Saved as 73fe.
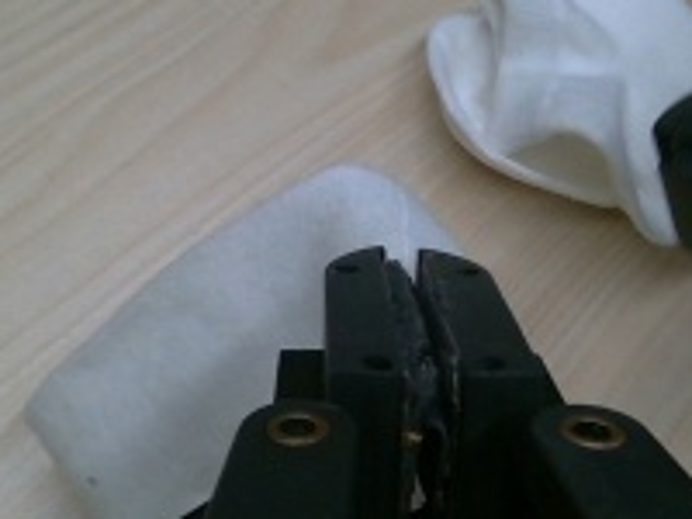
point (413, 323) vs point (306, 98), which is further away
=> Point (306, 98).
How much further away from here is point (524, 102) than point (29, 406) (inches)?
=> 2.3 inches.
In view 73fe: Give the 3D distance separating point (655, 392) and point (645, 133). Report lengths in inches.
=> 2.8 inches.
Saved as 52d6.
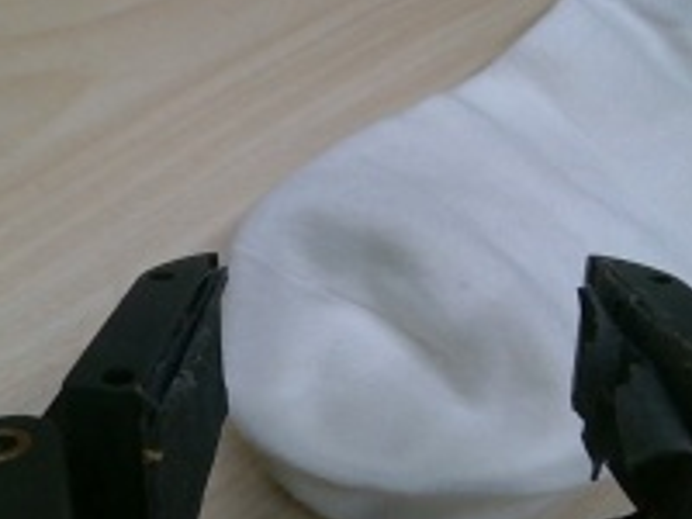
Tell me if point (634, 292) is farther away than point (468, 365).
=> No.
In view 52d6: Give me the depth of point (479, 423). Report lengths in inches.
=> 4.4 inches.
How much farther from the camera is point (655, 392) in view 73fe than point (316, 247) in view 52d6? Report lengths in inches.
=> 2.1 inches.
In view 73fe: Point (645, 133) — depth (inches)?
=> 8.0 inches.
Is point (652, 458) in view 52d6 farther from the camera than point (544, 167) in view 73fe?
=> No.
